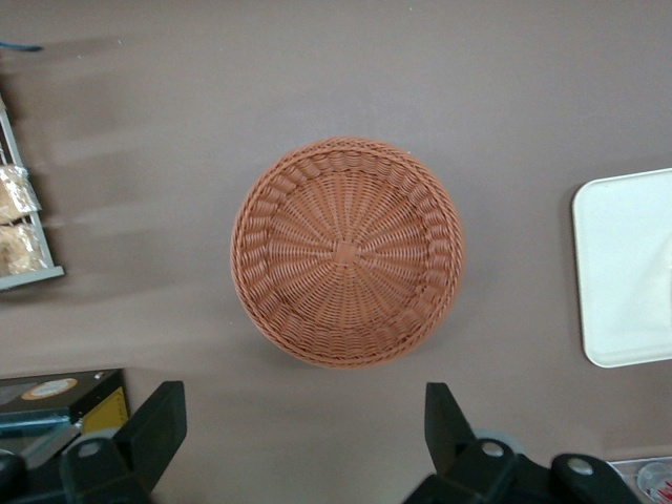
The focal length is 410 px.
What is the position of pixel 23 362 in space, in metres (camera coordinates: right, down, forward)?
(-0.465, 0.155, 0.598)

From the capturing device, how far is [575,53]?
529mm

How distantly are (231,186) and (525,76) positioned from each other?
41.9 centimetres

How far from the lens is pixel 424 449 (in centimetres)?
60.4

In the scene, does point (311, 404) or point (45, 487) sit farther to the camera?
point (311, 404)

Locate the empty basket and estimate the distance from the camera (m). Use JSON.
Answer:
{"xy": [347, 253], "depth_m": 0.552}

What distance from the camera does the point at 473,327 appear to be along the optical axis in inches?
22.77

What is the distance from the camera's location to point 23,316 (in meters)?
0.588

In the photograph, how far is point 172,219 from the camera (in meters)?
0.566

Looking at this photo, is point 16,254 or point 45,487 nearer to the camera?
point 45,487

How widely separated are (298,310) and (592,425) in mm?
463

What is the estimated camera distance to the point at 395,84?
53.8 cm

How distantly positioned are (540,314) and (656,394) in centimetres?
21.0

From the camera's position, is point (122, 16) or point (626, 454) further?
point (626, 454)

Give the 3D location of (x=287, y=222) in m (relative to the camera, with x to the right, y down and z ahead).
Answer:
(-0.070, -0.048, 0.551)

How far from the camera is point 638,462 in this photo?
59.7 cm

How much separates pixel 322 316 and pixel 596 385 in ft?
1.345

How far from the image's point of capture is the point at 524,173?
0.550m
